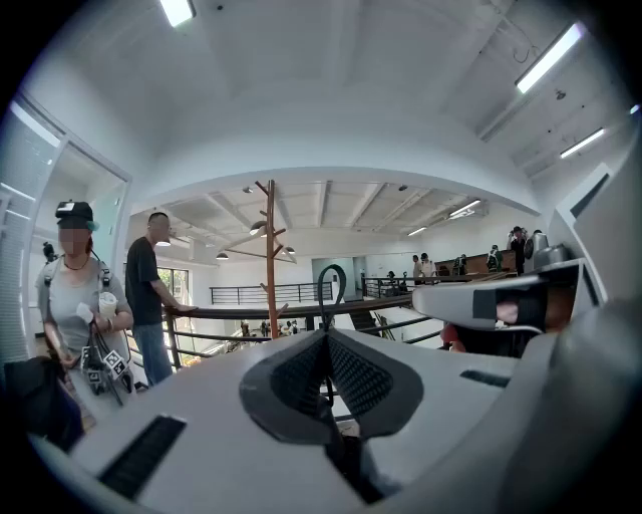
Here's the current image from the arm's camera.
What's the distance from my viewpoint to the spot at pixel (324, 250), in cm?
619.7 cm
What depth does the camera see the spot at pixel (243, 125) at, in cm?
127.9 cm
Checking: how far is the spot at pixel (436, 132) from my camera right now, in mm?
1335 mm
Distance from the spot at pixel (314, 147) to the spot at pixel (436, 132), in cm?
164.0 cm
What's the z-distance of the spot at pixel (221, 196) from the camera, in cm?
323.6 cm
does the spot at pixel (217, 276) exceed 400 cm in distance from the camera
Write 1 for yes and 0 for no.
1
